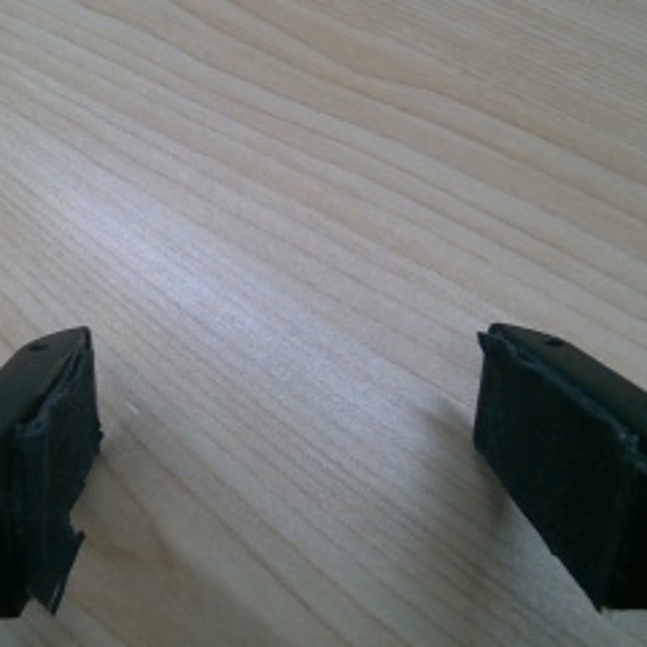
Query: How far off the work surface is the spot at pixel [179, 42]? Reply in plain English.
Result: It's 0.0 centimetres up.
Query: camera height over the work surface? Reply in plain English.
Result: The camera is at 10.3 centimetres.
